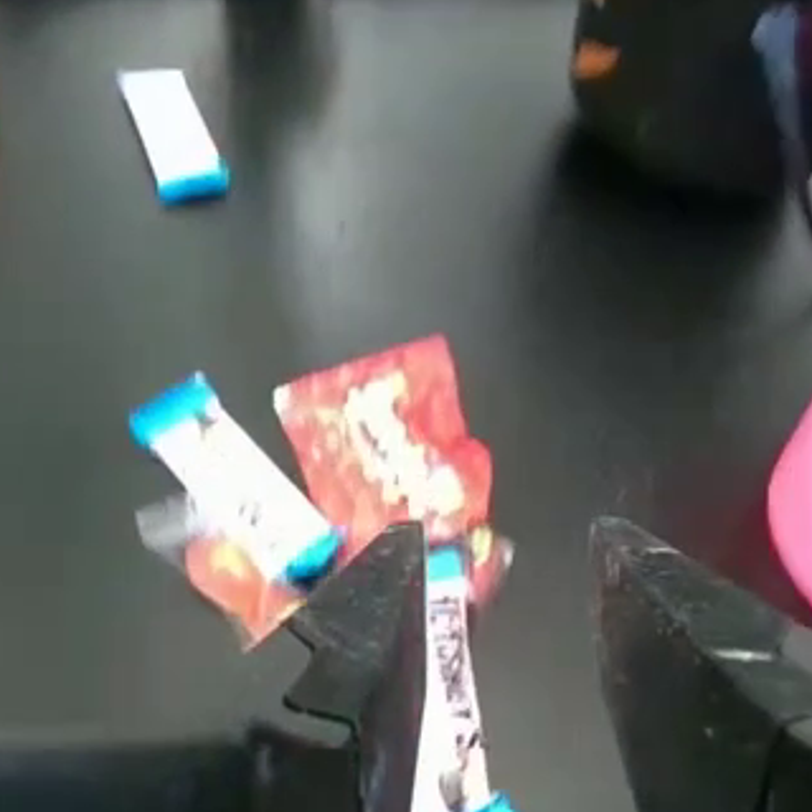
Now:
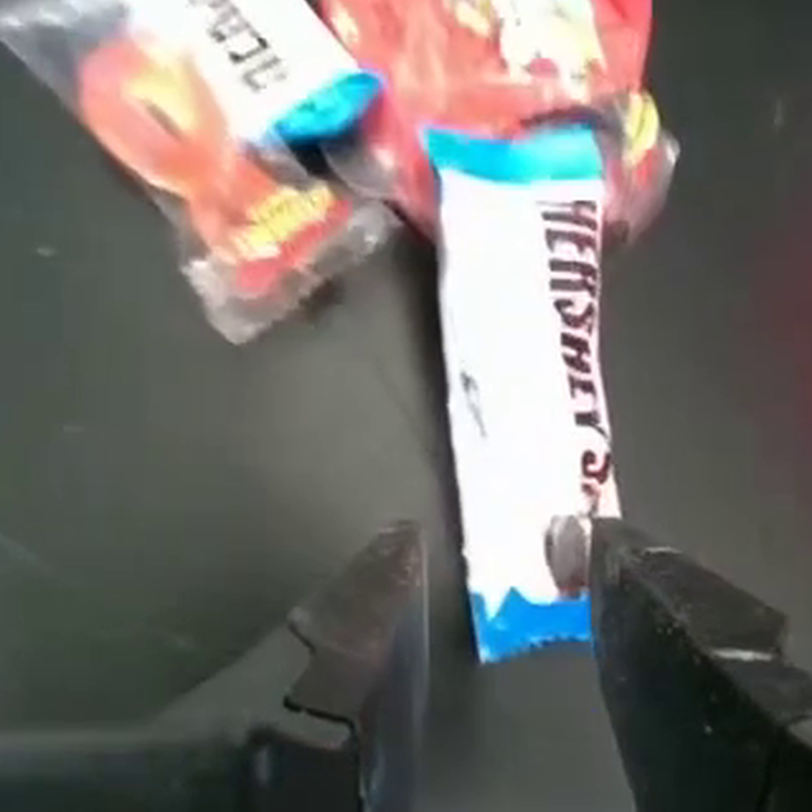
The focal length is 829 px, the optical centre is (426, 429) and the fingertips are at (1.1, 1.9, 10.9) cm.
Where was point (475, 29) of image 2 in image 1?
[391, 500]
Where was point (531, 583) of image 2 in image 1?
[433, 811]
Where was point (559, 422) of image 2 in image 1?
[442, 717]
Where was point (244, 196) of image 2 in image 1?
[272, 609]
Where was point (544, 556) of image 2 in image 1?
[438, 794]
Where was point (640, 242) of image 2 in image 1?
[490, 610]
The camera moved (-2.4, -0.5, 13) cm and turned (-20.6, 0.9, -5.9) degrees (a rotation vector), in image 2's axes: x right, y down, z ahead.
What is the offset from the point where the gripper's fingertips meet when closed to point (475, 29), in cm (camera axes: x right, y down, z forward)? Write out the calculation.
In image 1: (391, 500)
Lens distortion: small
With the camera's turn undone = (391, 500) rotated by (20.6, -0.9, 5.9) degrees = (385, 191)
Disparity in y = 191 - 29 = 162 px
Pixels from centre = 191 - 429 = -238 px
Depth = (focal length * move down - pixels from centre * move ahead) / disparity = (829 * (-0.5) - (-238) * 13) / 162 = (-414.5 - (-3094)) / 162 = 2679.5 / 162 = 16.5 cm
Right of the camera = (x - centre x) * depth / focal length = (475 - 426) * 16.5 / 829 = 1.0 cm
Down from the camera = (y - centre y) * depth / focal length = (29 - 429) * 16.5 / 829 = -8.0 cm
From the fingertips = (right, down, depth) - fingertips = (1.0, -8.0, 16.5) - (1.1, 1.9, 10.9) = (-0.1, -9.9, 5.6) cm
Between the fingers? no
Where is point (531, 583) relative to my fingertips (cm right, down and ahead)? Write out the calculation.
In image 1: (433, 811)
Lens distortion: small
With the camera's turn undone = (433, 811) rotated by (20.6, -0.9, 5.9) degrees = (399, 488)
Disparity in x = 399 - 531 = -132 px
Pixels from centre = 399 - 426 = -27 px
Depth = (focal length * move right - pixels from centre * move ahead) / disparity = (829 * (-2.4) - (-27) * 13) / (-132) = (-1989.6 - (-351)) / (-132) = -1638.6 / (-132) = 12.4 cm
Right of the camera = (x - centre x) * depth / focal length = (531 - 426) * 12.4 / 829 = 1.6 cm
Down from the camera = (y - centre y) * depth / focal length = (583 - 429) * 12.4 / 829 = 2.3 cm
From the fingertips = (right, down, depth) - fingertips = (1.6, 2.3, 12.4) - (1.1, 1.9, 10.9) = (0.5, 0.4, 1.5) cm
Between the fingers? maybe
